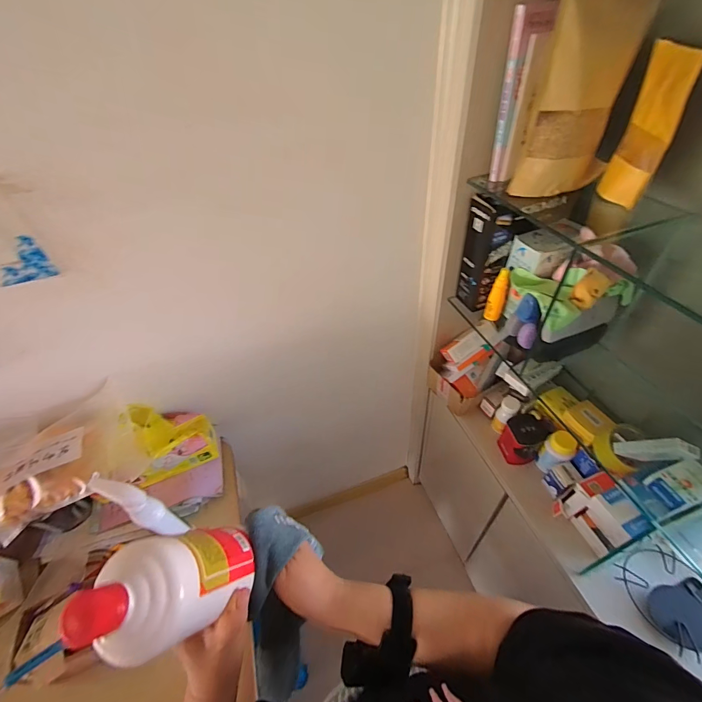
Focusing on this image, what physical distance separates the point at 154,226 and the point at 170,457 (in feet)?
1.588

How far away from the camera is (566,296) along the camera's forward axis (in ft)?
2.036

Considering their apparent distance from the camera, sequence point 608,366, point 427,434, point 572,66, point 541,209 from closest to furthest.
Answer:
point 572,66 → point 541,209 → point 608,366 → point 427,434

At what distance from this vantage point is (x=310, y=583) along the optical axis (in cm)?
35.7

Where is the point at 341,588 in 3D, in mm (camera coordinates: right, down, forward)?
(-10, 247, 361)

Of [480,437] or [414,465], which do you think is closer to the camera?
[480,437]

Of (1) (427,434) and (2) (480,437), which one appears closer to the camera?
(2) (480,437)

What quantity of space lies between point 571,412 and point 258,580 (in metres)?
0.698

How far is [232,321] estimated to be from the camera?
91.6 cm

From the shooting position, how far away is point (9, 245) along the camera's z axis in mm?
537

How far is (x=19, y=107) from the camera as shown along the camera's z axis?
453 mm

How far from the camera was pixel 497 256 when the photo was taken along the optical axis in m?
0.690

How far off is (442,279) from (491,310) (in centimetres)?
12.7

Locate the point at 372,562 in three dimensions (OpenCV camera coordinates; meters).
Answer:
(0.108, 1.072, 1.758)

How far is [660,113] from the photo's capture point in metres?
0.465

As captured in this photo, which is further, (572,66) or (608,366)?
(608,366)

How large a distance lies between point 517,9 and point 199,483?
102.5cm

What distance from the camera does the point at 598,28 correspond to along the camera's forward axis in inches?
17.90

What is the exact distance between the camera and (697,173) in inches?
20.41

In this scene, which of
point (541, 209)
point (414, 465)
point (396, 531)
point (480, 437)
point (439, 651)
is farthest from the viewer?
point (396, 531)

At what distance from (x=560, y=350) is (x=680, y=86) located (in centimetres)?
43.7

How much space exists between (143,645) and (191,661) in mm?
110

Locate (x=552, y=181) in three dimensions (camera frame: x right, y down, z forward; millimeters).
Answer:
(319, -268, 549)
